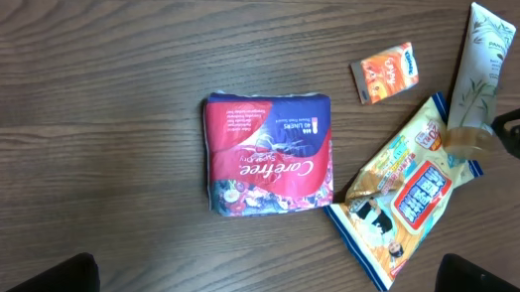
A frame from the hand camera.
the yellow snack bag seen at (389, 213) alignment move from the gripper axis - Right 15 cm, down 15 cm
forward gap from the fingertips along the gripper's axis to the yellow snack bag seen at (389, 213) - 24 cm
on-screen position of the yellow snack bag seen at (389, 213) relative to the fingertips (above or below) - Above
